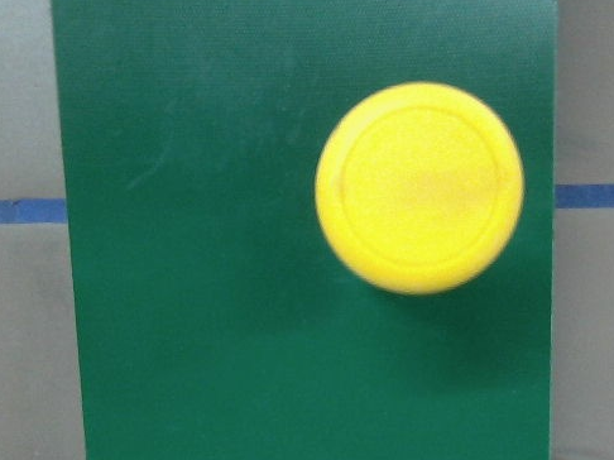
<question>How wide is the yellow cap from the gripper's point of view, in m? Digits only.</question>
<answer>0.051</answer>
